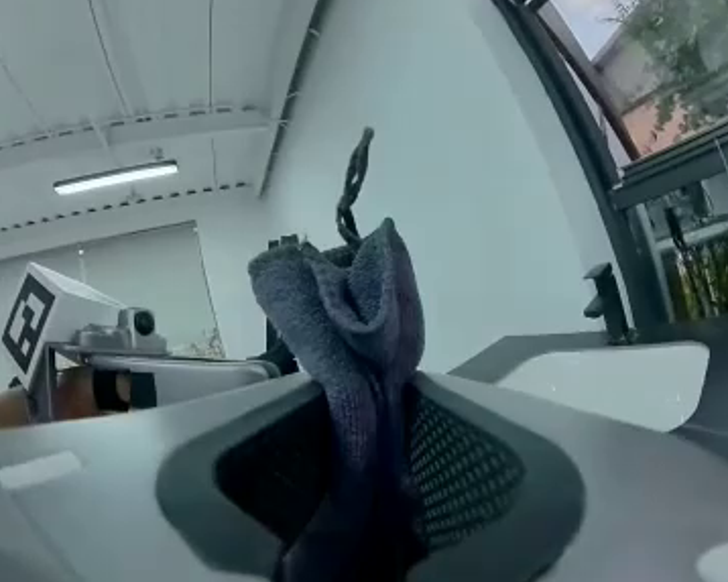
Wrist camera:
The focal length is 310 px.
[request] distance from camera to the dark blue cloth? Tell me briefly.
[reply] Looks like 9.8 centimeters.
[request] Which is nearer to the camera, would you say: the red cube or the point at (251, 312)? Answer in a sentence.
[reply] This photo doesn't show any red cube.
